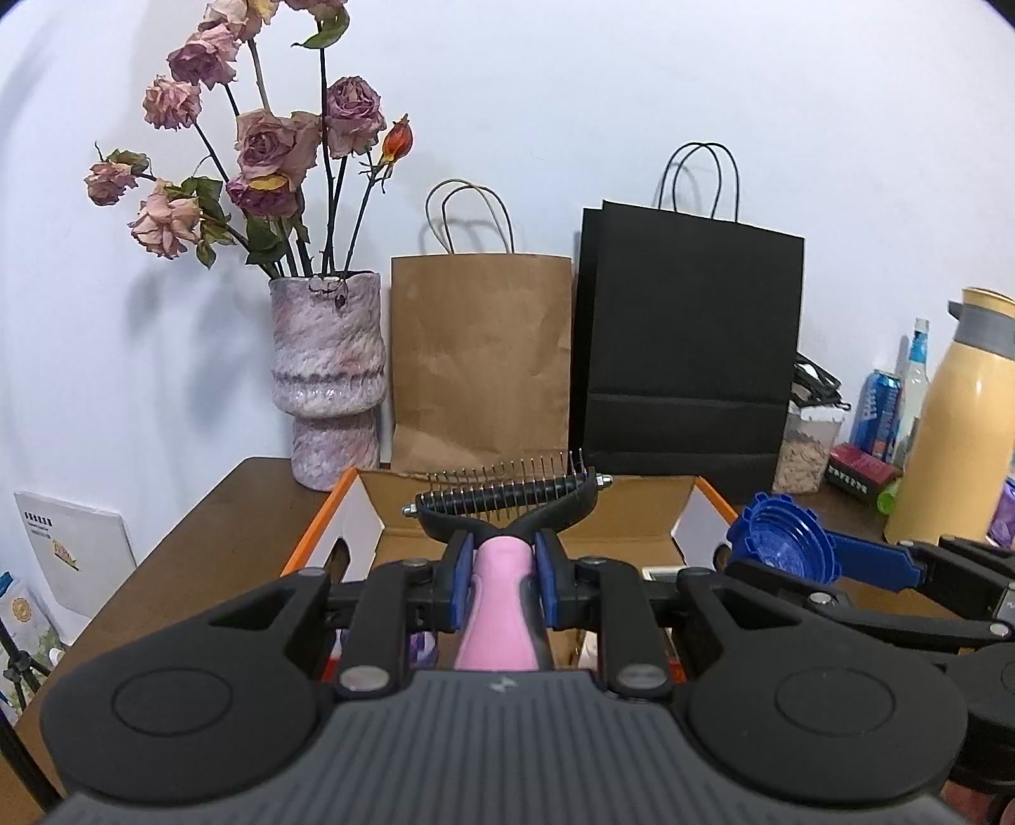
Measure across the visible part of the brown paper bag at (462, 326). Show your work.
Physical size ≈ 20.4 cm
Edges: (391, 326), (570, 326)
Apparent size = 570 - 391 = 179 px
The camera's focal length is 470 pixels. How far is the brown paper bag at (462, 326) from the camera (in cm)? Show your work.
Depth = focal length * physical size / apparent size = 470 * 20.4 / 179 = 53.6 cm
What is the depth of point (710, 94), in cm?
46.7
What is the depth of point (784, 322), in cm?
45.8
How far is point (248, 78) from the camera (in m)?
0.44
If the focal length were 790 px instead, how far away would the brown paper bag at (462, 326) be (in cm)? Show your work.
Depth = focal length * physical size / apparent size = 790 * 20.4 / 179 = 90.0 cm
